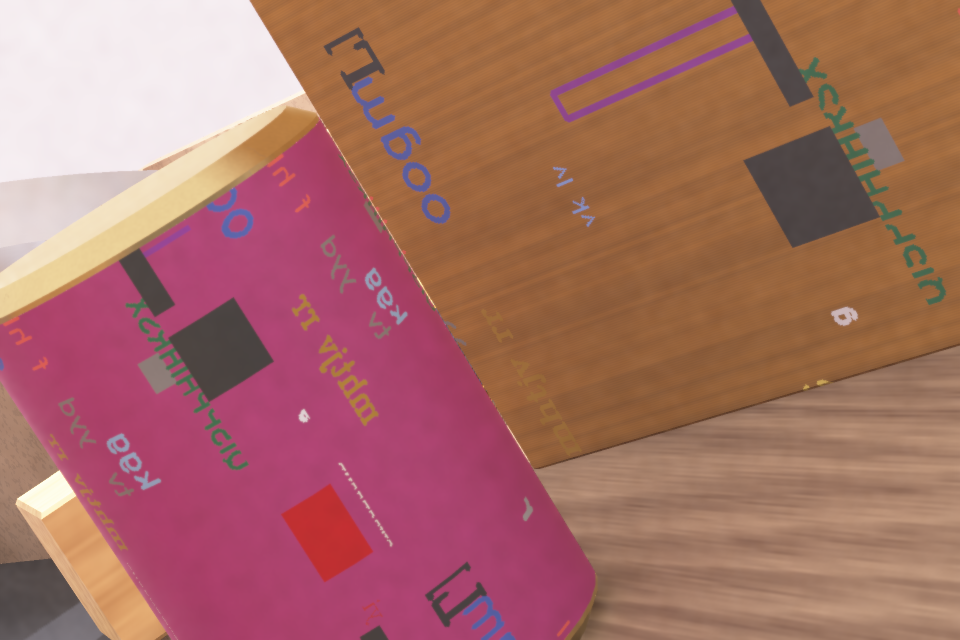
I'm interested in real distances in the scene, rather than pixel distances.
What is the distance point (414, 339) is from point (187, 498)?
4.9cm

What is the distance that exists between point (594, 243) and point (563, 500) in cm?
5.8

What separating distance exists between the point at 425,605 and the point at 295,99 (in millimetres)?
582

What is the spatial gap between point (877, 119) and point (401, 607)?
131 millimetres

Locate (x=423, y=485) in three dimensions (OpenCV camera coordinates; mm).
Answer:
(-10, 29, 364)

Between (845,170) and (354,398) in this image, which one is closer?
(354,398)

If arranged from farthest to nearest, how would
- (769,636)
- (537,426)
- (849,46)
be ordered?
1. (537,426)
2. (849,46)
3. (769,636)

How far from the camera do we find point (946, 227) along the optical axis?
0.405 m

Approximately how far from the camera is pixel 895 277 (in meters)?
0.417

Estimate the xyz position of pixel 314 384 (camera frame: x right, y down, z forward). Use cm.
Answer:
(-2.8, 1.1, 35.6)

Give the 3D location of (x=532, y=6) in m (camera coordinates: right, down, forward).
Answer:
(0.011, -0.064, 0.432)

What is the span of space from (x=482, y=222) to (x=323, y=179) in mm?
105

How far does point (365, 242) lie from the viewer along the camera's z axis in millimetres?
370

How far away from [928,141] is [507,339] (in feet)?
0.396

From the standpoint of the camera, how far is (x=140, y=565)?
1.222 feet

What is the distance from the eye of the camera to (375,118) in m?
0.470

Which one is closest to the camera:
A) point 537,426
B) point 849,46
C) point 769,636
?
point 769,636

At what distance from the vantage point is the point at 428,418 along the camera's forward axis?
1.206 feet

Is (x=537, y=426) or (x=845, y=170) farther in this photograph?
(x=537, y=426)

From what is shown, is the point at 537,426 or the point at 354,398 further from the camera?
the point at 537,426

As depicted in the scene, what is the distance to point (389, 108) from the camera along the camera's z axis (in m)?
0.466

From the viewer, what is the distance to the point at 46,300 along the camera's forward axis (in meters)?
0.351

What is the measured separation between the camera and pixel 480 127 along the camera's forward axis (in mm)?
455
